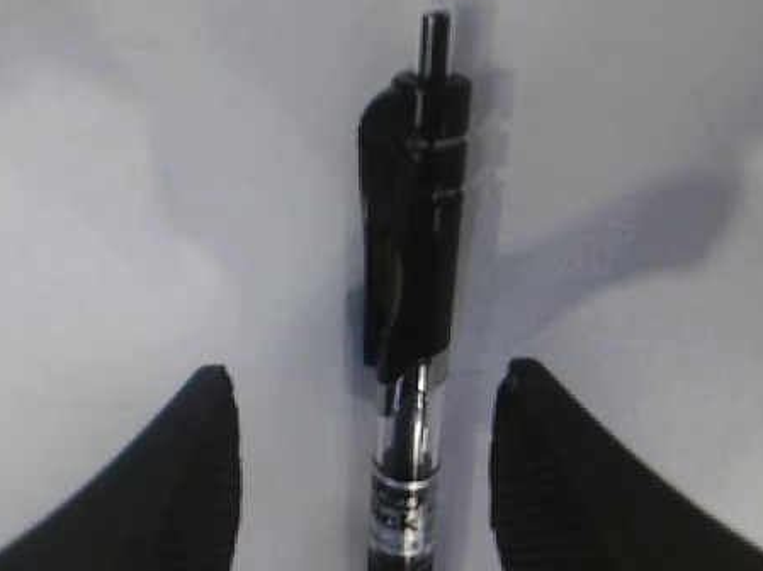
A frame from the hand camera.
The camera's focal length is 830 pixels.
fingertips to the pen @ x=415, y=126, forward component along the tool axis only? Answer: 1.0 centimetres ahead.
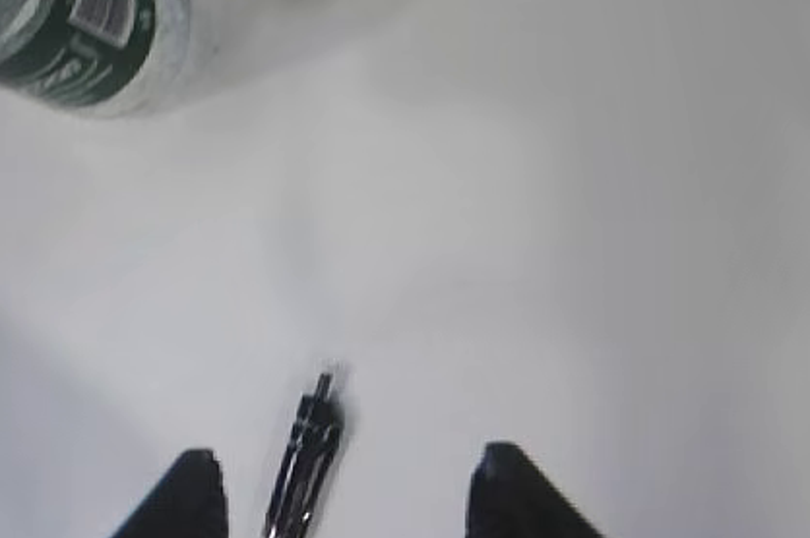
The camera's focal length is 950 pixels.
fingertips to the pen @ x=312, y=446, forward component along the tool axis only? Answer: 15.6 centimetres ahead.
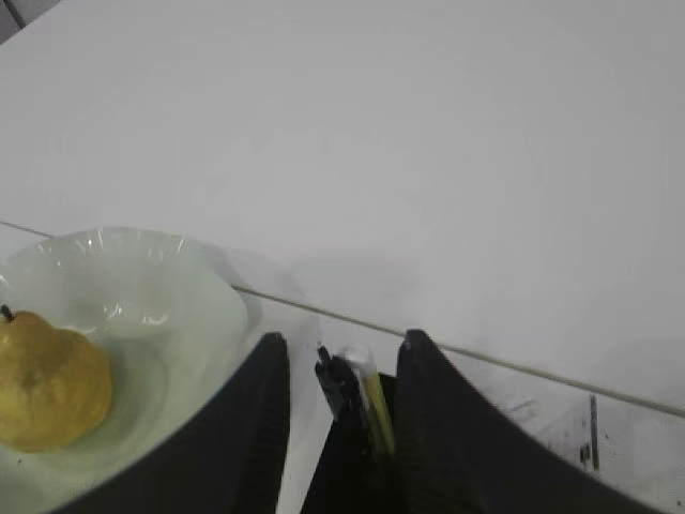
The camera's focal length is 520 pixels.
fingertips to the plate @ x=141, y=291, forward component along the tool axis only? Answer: 23.6 centimetres ahead.
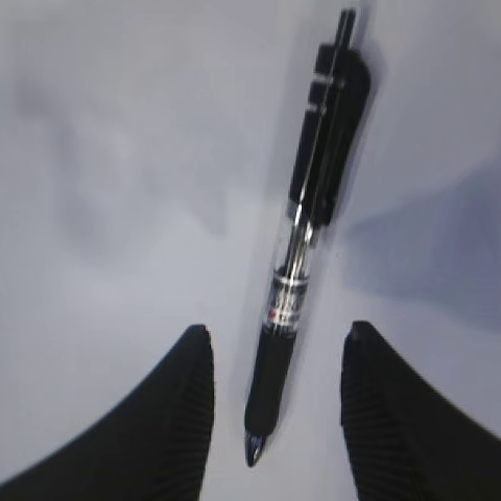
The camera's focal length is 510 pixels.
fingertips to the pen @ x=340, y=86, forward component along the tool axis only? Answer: 4.3 centimetres ahead.
